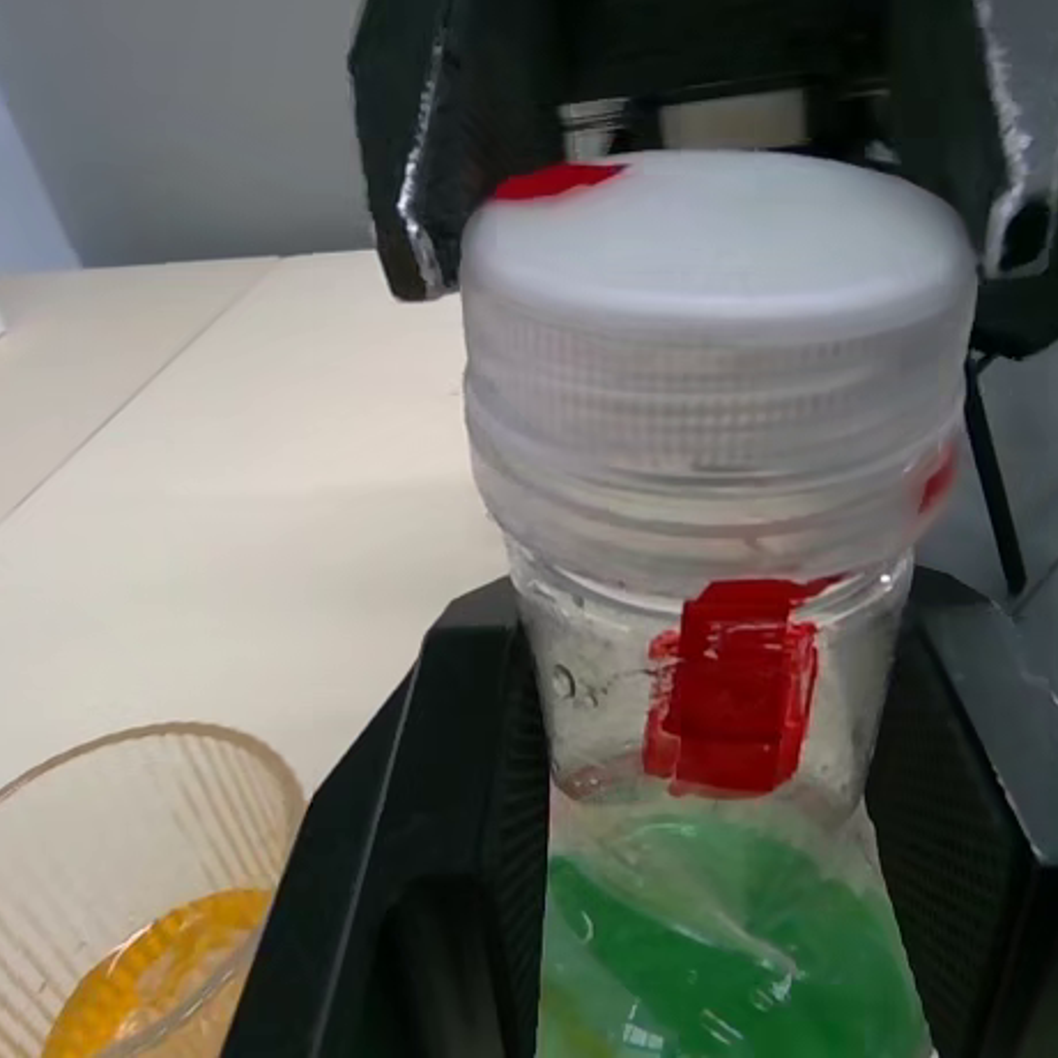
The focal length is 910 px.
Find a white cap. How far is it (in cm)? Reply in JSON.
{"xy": [716, 339], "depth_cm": 5.3}
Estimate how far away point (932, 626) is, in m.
0.07
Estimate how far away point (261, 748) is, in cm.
18.2
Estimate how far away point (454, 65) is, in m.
0.07
